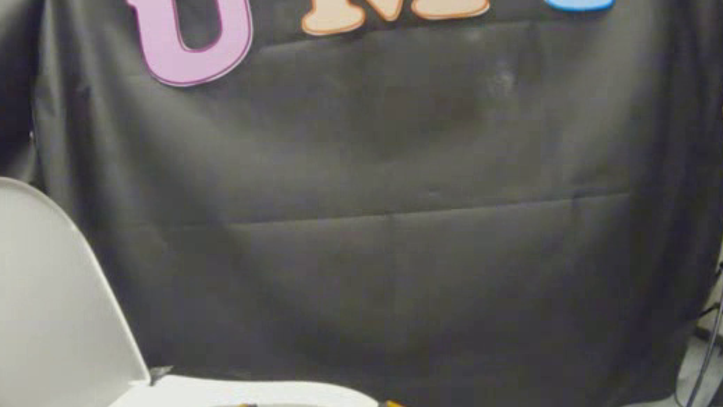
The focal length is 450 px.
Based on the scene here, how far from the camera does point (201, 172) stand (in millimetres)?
806

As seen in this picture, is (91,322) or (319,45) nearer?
(91,322)

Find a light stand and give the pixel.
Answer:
[722,310]

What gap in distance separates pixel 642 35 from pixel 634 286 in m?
0.558

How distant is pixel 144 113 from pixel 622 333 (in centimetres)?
108.9

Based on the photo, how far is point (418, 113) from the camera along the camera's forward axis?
75.5 centimetres

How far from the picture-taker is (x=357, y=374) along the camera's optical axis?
0.809 meters

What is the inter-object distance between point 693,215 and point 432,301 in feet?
1.886

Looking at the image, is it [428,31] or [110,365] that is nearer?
[110,365]

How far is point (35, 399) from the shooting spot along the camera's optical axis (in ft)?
1.402

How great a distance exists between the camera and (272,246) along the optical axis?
0.802 m

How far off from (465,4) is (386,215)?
46.4 centimetres

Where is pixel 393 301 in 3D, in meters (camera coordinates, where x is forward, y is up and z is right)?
(0.787, -0.201, 0.059)

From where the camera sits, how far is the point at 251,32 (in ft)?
2.538

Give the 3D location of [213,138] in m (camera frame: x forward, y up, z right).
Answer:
(0.799, 0.140, -0.274)

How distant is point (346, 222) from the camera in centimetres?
78.3

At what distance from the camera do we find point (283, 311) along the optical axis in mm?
812

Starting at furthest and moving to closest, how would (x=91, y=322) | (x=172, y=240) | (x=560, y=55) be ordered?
(x=172, y=240)
(x=560, y=55)
(x=91, y=322)
